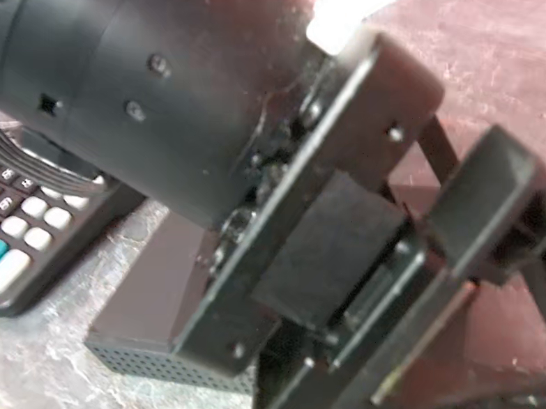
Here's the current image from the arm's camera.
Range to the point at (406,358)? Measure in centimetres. 7.9
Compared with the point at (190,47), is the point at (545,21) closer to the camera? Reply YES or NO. NO
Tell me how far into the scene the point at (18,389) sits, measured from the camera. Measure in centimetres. 24.7
